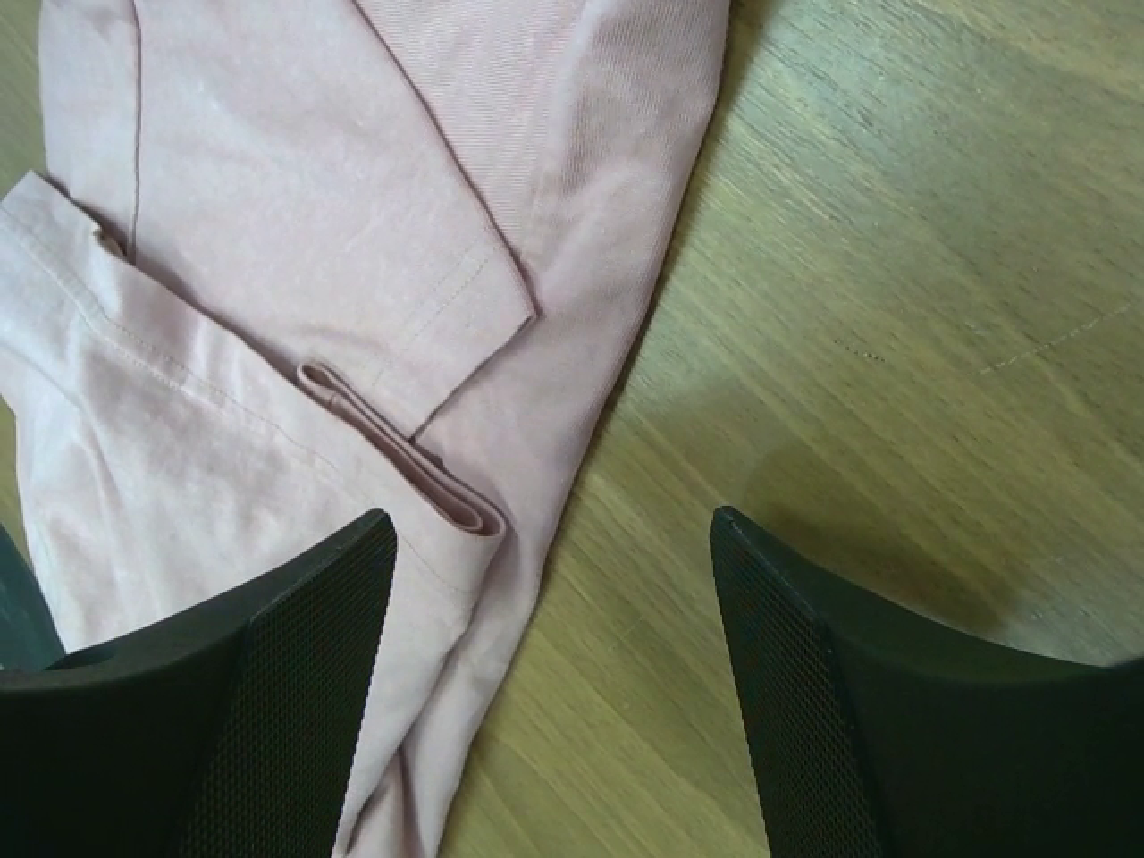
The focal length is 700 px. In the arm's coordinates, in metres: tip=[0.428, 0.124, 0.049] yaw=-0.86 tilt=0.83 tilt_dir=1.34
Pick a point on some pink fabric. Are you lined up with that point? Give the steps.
Pink fabric: pixel (331, 267)
Spot straight below the gripper: (623, 484)
Gap right in the image ≈ -0.101 m
Gap up in the image ≈ 0.054 m
Image right, in the arm's axes = (cos(yaw), sin(yaw)) = (cos(-0.86), sin(-0.86)) = (0.652, -0.758)
Image up, in the arm's axes = (-sin(yaw), cos(yaw)) = (0.758, 0.652)
Move = gap right * image right + gap up * image up = -0.101 * (0.652, -0.758) + 0.054 * (0.758, 0.652) = (-0.025, 0.112) m
Goal = tip + move = (0.428, 0.124) + (-0.025, 0.112) = (0.403, 0.236) m
Length of the move = sqrt((-0.025)^2 + 0.112^2) = 0.115 m
Lined up (within 0.02 m)? 0.115 >= 0.02, so no
